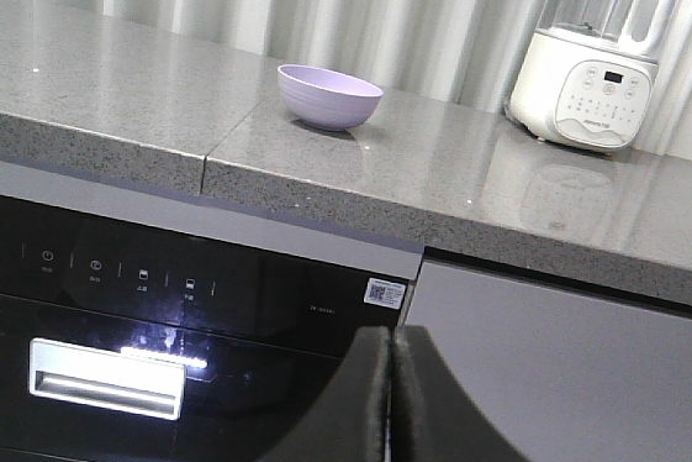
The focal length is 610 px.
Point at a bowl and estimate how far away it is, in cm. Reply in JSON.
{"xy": [333, 101], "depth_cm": 73.5}
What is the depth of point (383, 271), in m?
0.655
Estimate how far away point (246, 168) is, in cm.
59.2
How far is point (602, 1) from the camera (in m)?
1.084
